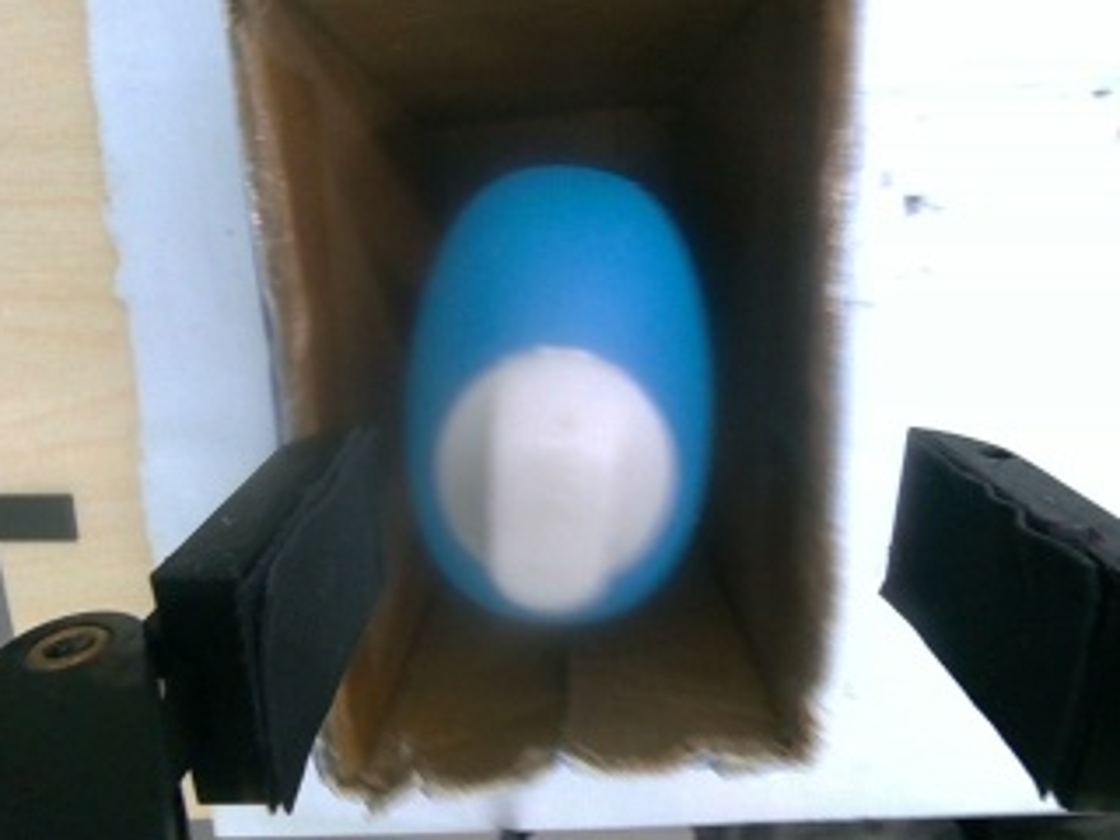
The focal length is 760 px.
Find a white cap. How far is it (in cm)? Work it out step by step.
Pixel: (558, 453)
Opposite edges: (469, 388), (639, 559)
Apparent size = sqrt((639 - 469)**2 + (559 - 388)**2) = 241 px
Actual size ~ 3.7 cm
Distance from the camera = focal length * actual size / apparent size = 760 * 3.7 / 241 = 11.7 cm
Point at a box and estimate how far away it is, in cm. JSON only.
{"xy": [407, 96], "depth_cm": 21.7}
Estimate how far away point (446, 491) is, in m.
0.109
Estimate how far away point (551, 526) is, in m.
0.113
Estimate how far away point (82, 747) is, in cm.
5.4
